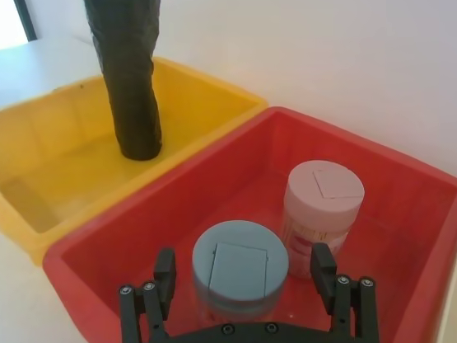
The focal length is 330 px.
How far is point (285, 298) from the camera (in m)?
0.238
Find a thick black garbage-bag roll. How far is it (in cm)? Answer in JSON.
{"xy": [123, 12], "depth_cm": 23.6}
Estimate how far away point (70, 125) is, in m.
0.344
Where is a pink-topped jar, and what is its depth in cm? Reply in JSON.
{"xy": [324, 194], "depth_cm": 20.2}
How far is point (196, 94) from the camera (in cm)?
37.2
